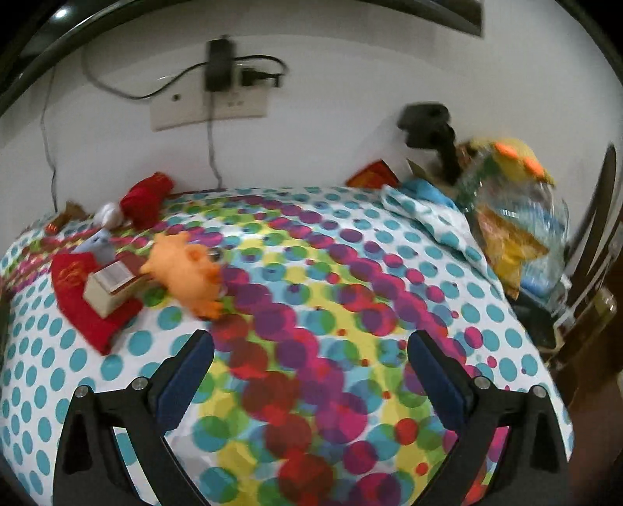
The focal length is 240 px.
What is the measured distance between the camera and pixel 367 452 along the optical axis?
0.353ft

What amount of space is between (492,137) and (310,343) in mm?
522

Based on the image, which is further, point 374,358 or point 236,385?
point 374,358

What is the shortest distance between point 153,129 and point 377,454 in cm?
44.4

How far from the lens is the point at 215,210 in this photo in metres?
0.303

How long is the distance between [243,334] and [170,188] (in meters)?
0.271

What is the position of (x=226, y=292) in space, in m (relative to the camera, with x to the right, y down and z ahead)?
(-0.073, 0.024, 0.199)

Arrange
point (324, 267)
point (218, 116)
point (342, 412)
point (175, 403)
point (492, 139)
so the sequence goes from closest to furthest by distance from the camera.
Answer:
point (175, 403) → point (342, 412) → point (324, 267) → point (218, 116) → point (492, 139)

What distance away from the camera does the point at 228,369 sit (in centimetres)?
14.6

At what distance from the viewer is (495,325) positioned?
0.179m

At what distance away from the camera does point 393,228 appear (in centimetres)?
29.4

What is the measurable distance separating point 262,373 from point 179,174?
0.325m

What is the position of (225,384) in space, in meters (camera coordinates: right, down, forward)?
(-0.056, 0.079, 0.138)

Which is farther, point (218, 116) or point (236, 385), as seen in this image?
point (218, 116)

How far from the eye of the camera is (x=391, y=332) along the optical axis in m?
0.176

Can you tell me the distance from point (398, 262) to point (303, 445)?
0.639 feet

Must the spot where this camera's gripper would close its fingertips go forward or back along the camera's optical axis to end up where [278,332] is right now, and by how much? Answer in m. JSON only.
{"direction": "forward", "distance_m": 0.044}

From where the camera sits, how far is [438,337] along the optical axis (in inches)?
6.80

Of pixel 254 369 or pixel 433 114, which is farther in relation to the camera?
pixel 433 114

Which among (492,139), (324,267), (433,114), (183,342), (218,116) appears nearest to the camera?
(183,342)

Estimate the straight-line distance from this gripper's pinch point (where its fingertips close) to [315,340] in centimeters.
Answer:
4.4

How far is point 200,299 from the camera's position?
0.160m

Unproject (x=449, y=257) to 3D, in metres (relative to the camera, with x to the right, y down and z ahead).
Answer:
(0.167, -0.008, 0.255)

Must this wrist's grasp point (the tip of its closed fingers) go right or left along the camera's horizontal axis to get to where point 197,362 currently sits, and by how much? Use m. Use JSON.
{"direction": "left", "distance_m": 0.049}

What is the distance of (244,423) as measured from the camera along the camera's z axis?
11.9cm

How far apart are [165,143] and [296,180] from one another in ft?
0.722

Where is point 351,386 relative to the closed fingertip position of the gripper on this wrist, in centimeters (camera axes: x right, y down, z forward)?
(2.6, 4.4, 1.3)
